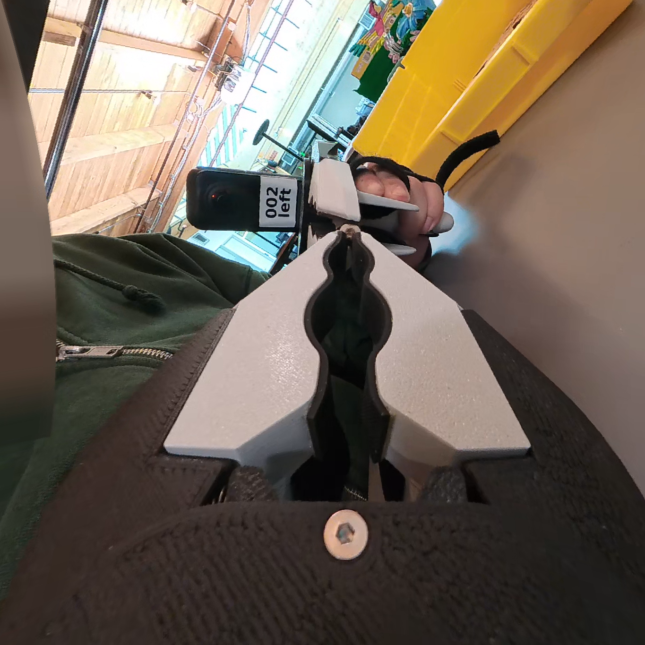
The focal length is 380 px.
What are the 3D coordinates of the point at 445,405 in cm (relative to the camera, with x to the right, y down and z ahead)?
(2.4, 1.5, 7.3)

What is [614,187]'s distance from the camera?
0.488 ft

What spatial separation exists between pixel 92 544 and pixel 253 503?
0.90 inches

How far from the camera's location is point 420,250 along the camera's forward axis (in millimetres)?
278

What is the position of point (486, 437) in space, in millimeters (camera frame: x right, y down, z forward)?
(29, 19, 68)

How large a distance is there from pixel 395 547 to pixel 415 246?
0.793 ft

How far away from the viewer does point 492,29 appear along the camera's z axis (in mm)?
420

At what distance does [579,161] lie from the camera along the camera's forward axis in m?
0.180

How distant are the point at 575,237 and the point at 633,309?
0.054m

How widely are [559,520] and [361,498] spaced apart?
0.177 m

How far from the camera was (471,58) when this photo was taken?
0.450 meters

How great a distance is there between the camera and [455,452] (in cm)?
6.6

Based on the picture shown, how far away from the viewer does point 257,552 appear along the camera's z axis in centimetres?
5.4

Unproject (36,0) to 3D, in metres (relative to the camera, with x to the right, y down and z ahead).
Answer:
(-1.376, -1.577, 1.762)

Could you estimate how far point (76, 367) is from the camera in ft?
0.719

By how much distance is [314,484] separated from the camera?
0.727ft
